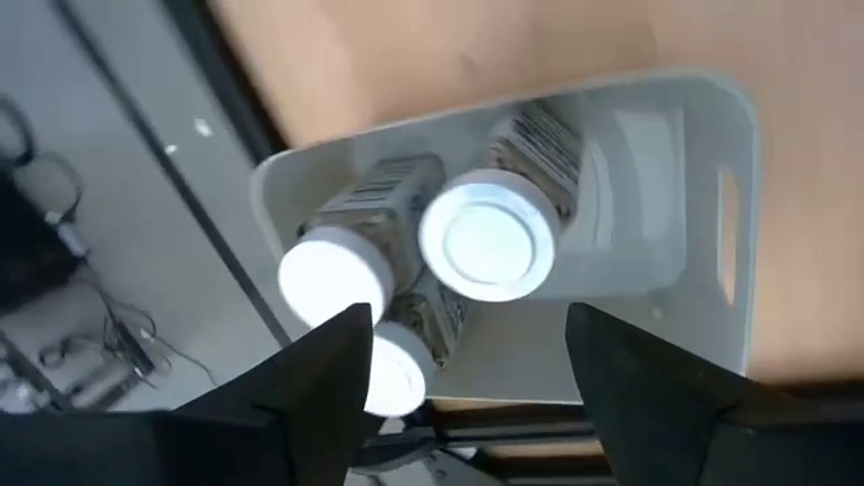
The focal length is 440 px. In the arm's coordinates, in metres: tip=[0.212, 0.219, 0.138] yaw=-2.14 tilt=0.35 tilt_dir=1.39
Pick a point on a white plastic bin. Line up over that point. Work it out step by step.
White plastic bin: at (667, 127)
Going straight down, the gripper lands at: (505, 251)
Offset right in the image ≈ 0.056 m
Offset up in the image ≈ 0.023 m
Image right, in the arm's axes = (cos(yaw), sin(yaw)) = (cos(-2.14), sin(-2.14)) = (-0.539, -0.842)
Image up, in the arm's axes = (-sin(yaw), cos(yaw)) = (0.842, -0.539)
Move = offset right · image right + offset up · image up = 0.056 · (-0.539, -0.842) + 0.023 · (0.842, -0.539) = (-0.011, -0.060) m
Goal = tip + move = (0.212, 0.219) + (-0.011, -0.060) = (0.201, 0.159) m
Length of the move = √((-0.011)² + (-0.060)²) = 0.061 m
Lined up before the move (within 0.02 m)? 0.061 ≥ 0.02, so no
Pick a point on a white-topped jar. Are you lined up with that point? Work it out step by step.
White-topped jar: at (500, 215)
Going straight down, the gripper lands at: (505, 251)
Offset right in the image ≈ -0.003 m
Offset up in the image ≈ 0.012 m
Image right, in the arm's axes = (cos(yaw), sin(yaw)) = (cos(-2.14), sin(-2.14)) = (-0.539, -0.842)
Image up, in the arm's axes = (-sin(yaw), cos(yaw)) = (0.842, -0.539)
Move = offset right · image right + offset up · image up = -0.003 · (-0.539, -0.842) + 0.012 · (0.842, -0.539) = (0.012, -0.004) m
Goal = tip + move = (0.212, 0.219) + (0.012, -0.004) = (0.224, 0.215) m
Length of the move = √(0.012² + (-0.004)²) = 0.013 m
Lined up (within 0.02 m)? 0.013 < 0.02, so yes
